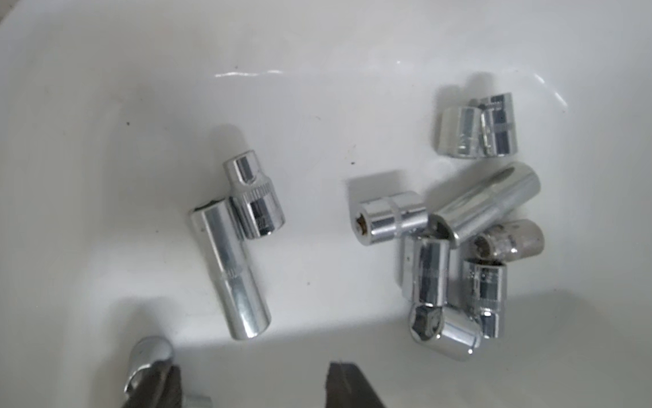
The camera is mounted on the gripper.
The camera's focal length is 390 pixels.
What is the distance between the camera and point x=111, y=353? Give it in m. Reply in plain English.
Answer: I'd estimate 0.138m.
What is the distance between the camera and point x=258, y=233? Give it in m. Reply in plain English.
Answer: I'd estimate 0.143m.
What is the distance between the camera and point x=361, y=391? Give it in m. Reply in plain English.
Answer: I'd estimate 0.089m.
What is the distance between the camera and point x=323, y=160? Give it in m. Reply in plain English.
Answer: I'd estimate 0.162m.
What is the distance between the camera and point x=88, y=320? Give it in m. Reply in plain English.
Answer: I'd estimate 0.134m.
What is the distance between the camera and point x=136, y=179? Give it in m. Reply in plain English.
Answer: I'd estimate 0.134m.
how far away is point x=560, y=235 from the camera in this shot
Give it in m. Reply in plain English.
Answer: 0.219m from the camera.
